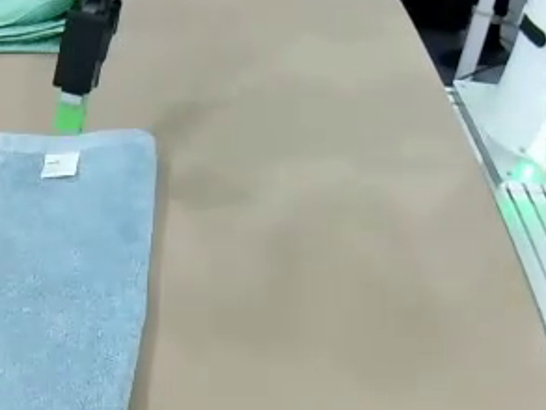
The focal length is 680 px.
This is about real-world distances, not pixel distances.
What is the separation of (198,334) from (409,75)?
445mm

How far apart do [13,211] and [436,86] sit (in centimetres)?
48.7

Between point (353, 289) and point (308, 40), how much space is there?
0.393 metres

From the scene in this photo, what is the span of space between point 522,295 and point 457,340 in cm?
8.5

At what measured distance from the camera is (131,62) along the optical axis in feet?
2.383

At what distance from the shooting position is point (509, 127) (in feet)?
2.970

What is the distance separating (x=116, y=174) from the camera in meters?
0.581

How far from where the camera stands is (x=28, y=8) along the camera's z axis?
76.0 centimetres

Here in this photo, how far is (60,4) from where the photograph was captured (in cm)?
75.9

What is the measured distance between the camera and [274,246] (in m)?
0.542

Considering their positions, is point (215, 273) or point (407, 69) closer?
point (215, 273)

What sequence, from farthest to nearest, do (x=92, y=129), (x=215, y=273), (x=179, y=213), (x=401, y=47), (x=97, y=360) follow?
(x=401, y=47) → (x=92, y=129) → (x=179, y=213) → (x=215, y=273) → (x=97, y=360)

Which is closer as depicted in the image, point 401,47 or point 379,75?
point 379,75

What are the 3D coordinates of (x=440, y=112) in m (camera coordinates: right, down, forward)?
(0.184, -0.101, 0.723)

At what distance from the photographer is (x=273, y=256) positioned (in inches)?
21.04

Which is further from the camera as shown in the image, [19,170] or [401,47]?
[401,47]

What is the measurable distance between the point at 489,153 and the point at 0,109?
630 millimetres

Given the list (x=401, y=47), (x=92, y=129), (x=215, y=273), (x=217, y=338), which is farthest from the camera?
(x=401, y=47)

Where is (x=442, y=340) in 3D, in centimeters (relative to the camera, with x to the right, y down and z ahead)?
(12.9, 9.9, 49.3)

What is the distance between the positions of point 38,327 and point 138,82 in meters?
0.326

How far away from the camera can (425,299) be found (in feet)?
1.707

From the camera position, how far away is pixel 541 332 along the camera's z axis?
509mm

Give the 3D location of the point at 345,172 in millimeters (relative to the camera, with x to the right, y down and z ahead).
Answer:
(68, -30, 625)
